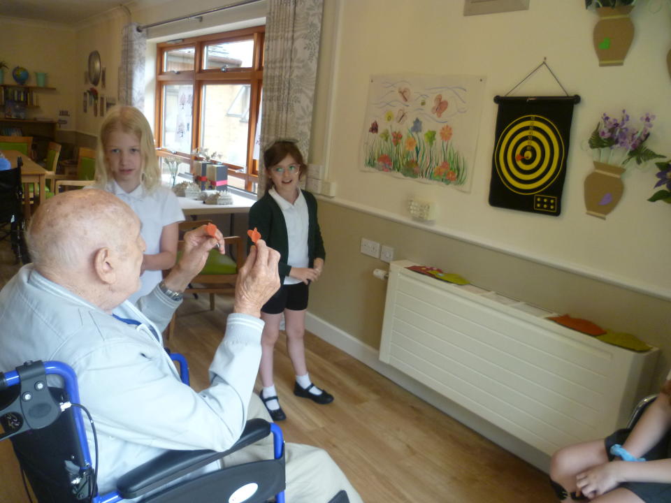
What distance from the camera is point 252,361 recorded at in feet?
3.76

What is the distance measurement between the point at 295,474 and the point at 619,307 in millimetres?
1420

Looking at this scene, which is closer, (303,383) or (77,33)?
(303,383)

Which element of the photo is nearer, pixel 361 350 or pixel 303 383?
pixel 303 383

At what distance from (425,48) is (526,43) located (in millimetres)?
594

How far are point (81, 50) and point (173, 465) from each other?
8846mm

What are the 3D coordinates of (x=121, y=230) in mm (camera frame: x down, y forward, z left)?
(-40, 1006, 415)

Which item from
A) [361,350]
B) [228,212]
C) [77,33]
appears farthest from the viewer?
[77,33]

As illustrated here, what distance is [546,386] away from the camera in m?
2.07

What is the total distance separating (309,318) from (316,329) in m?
0.10

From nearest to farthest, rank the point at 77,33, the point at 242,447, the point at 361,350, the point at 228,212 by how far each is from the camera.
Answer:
the point at 242,447 → the point at 361,350 → the point at 228,212 → the point at 77,33

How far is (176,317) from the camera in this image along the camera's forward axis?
3.72 metres

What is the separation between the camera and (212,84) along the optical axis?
533 centimetres

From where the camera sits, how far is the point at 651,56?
72.7 inches

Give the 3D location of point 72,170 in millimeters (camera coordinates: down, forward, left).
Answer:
(-1075, 6895, 3503)

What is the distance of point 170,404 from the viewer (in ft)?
3.18

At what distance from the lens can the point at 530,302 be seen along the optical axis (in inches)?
90.4

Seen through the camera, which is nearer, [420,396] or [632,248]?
[632,248]

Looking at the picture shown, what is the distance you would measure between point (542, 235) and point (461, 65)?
915 millimetres

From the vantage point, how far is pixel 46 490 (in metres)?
1.05

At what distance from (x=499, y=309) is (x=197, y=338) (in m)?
2.01

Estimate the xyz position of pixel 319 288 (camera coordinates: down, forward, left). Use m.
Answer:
(0.25, 3.54, 0.11)

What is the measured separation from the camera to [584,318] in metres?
2.12
